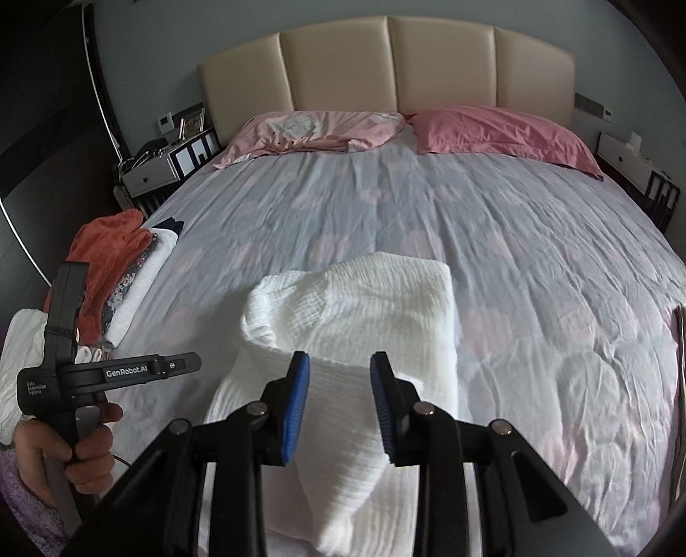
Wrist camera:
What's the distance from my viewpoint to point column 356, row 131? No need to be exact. 75 centimeters
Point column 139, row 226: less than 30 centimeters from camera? No
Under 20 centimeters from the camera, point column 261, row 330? No
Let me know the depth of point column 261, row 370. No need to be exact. 24 centimeters
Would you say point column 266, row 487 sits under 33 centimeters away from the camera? Yes
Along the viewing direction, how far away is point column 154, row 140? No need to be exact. 111 centimeters
